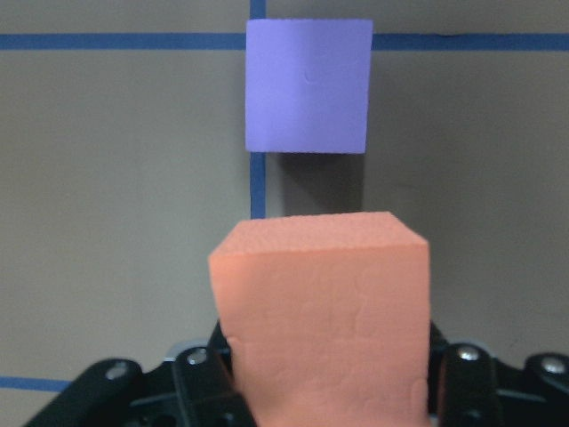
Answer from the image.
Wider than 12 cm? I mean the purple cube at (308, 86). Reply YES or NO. NO
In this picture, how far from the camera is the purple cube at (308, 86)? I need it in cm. 20.4 cm
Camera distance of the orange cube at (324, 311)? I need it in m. 0.116 m
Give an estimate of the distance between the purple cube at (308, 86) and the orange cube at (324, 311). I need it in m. 0.126 m
